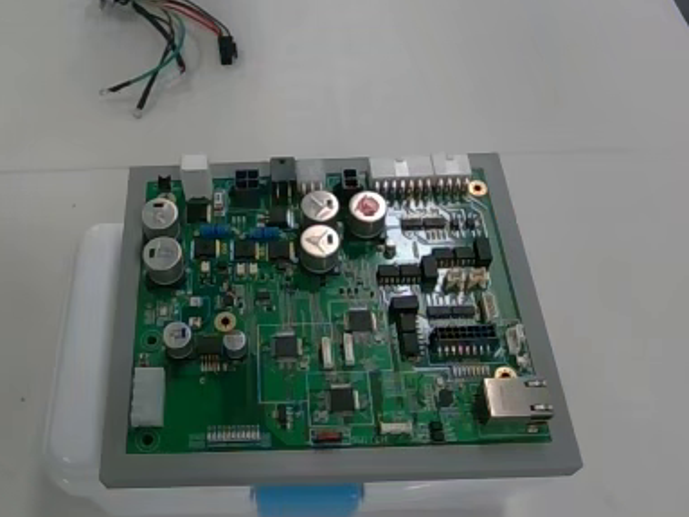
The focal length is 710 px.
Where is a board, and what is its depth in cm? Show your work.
Position in the image: (346, 357)
Edge pixels: (138, 312), (517, 309)
Apparent size = √((517 - 138)² + (312 - 309)²) = 379 px
Physical size ≈ 17.0 cm
Distance from the camera = focal length · physical size / apparent size = 710 · 17.0 / 379 = 31.8 cm
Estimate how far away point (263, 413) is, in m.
0.295
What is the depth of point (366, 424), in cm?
29.0
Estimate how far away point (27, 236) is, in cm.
52.3
